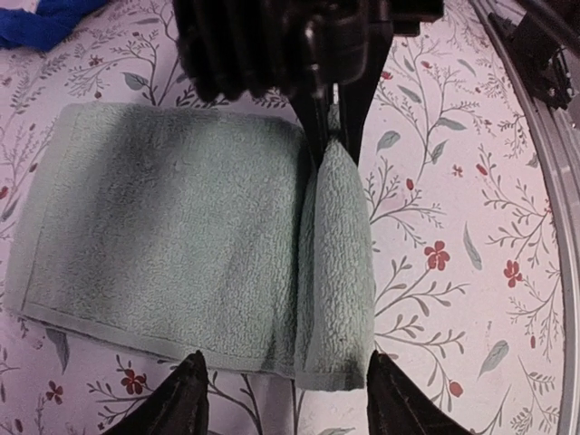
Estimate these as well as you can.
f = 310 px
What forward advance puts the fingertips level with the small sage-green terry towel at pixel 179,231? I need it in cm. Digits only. 7.5
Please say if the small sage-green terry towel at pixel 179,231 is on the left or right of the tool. left
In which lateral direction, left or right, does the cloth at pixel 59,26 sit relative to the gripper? left
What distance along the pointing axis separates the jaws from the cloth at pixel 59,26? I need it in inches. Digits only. 8.1
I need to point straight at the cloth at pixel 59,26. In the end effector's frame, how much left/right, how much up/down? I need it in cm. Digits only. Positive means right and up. [-22.8, 16.4]
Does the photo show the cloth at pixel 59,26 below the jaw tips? no
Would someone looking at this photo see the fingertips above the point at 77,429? yes
